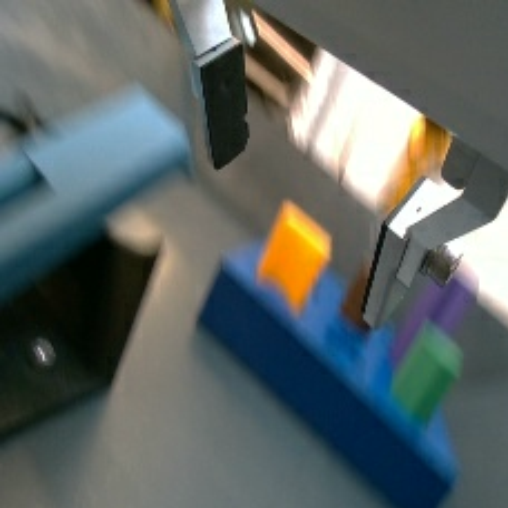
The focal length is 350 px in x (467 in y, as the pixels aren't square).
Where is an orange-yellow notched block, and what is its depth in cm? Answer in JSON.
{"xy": [295, 252], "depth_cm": 31.4}
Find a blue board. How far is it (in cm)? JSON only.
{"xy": [335, 375], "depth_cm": 28.0}
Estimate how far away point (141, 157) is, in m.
0.194
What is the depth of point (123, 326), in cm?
18.7
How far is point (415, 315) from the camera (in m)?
0.367
